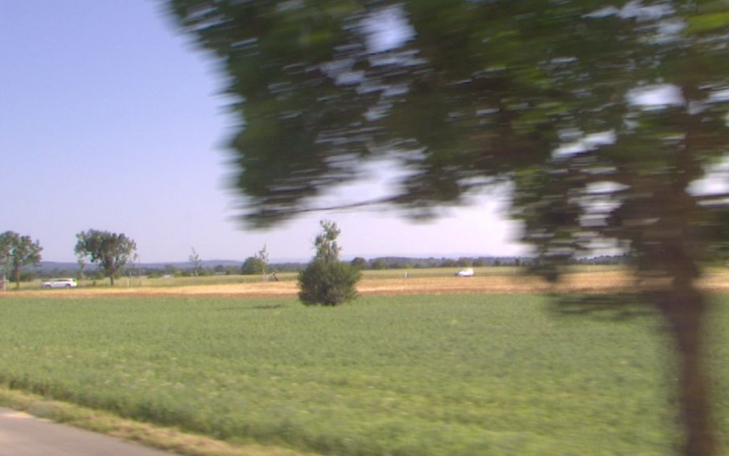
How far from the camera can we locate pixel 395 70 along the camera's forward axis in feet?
16.9

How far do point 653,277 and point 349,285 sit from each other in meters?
59.9

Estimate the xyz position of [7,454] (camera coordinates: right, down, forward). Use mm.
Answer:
(-6494, 4014, 15874)

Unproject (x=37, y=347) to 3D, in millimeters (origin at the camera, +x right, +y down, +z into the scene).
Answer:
(-12598, 4555, 33859)

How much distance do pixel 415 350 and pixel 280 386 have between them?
7.36m

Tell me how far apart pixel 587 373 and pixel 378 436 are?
853cm

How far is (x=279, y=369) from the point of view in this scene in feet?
78.1

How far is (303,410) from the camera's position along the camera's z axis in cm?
1687

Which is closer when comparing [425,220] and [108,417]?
[425,220]

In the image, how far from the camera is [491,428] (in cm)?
1556

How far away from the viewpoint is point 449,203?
15.6ft

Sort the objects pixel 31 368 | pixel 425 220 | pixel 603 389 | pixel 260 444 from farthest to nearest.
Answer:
pixel 31 368, pixel 603 389, pixel 260 444, pixel 425 220

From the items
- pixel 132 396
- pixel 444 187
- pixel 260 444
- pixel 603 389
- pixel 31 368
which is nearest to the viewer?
pixel 444 187

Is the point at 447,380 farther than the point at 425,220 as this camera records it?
Yes

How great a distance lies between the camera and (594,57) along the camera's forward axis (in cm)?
362

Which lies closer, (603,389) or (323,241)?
(603,389)

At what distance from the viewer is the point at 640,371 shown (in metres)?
19.5

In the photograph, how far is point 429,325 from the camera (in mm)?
37679

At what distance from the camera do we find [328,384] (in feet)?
69.5

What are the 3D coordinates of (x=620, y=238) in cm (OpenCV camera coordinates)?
(157, 6, 498)

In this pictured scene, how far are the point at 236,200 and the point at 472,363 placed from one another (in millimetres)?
20548

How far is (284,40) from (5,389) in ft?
73.1

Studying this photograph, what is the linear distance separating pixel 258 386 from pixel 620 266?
55.4 ft
